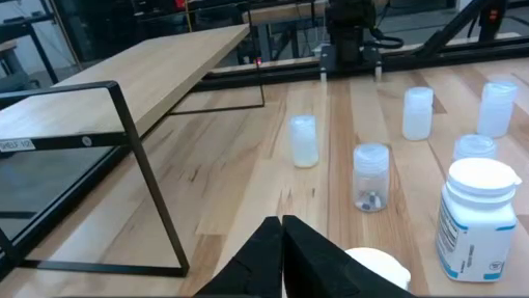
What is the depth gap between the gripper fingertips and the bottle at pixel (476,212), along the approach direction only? 10.6cm along the approach axis.
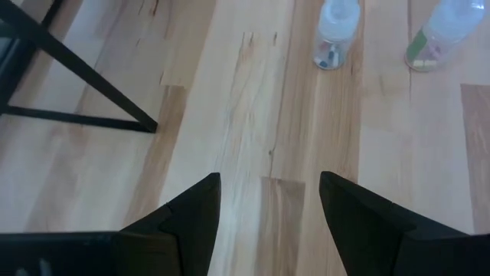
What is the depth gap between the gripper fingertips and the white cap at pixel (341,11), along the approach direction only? 13.5cm along the approach axis.
